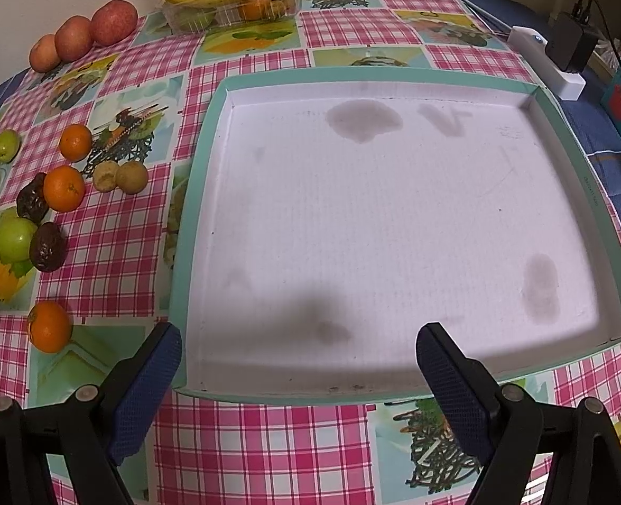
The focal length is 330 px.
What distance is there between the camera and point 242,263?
197 mm

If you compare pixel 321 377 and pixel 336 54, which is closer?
pixel 321 377

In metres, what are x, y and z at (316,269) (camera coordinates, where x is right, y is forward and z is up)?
(0.004, 0.193, -0.010)

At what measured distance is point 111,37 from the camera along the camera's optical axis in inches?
13.50

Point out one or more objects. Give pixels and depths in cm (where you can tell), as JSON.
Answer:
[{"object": "white teal-edged tray", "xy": [405, 219], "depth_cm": 20.3}, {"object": "white charger block", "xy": [567, 85]}]

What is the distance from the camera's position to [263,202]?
0.702 feet

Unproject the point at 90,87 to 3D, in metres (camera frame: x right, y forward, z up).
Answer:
(-0.280, 0.302, 0.208)

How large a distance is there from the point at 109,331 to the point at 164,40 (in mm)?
377

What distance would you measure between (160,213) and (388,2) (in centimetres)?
41.5

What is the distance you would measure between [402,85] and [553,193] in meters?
0.156

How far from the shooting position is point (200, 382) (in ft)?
0.550

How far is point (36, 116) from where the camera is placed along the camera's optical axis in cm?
29.6

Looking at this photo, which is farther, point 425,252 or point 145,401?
point 425,252

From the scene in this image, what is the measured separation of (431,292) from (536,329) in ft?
0.265

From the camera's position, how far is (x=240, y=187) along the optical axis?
22.0cm

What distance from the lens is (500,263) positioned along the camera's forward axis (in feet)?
0.614

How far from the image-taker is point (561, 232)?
19.2 cm

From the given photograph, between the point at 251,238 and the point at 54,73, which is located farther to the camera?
the point at 54,73
